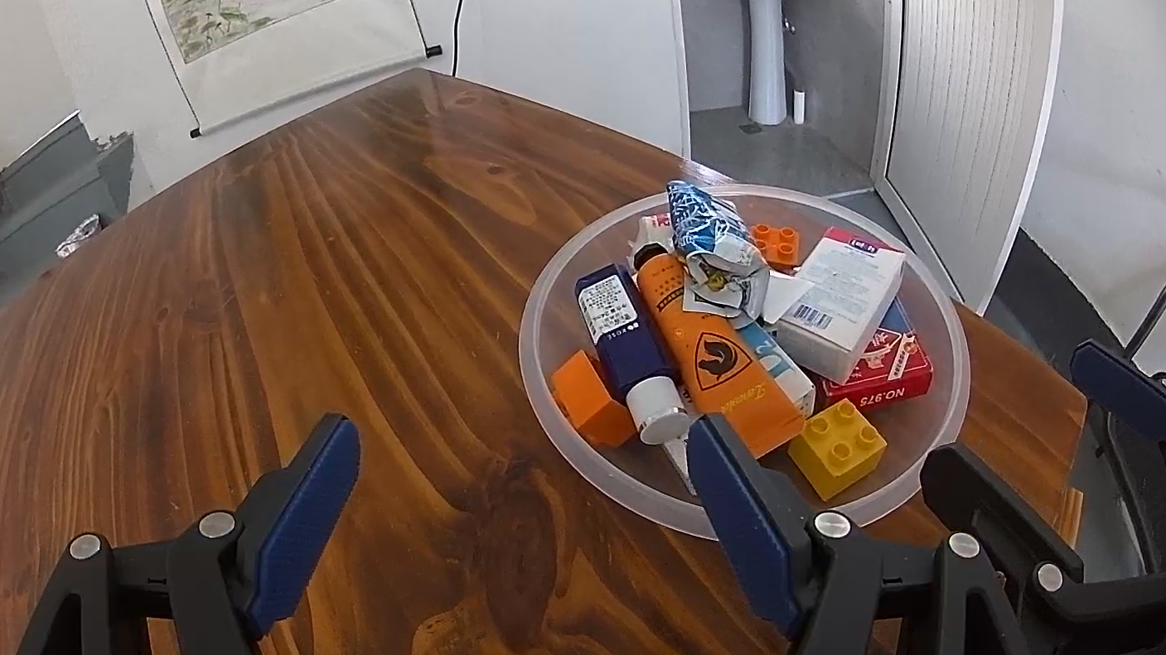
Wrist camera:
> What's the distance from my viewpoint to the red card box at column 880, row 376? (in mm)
around 187 mm
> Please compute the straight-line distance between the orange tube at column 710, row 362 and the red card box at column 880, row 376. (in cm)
around 9.0 cm
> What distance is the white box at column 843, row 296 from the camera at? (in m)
around 0.197 m
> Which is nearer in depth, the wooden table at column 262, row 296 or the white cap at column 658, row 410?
the white cap
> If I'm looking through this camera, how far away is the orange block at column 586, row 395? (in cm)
around 20.4 cm
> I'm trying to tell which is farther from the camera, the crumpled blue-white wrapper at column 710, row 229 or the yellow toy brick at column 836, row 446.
the crumpled blue-white wrapper
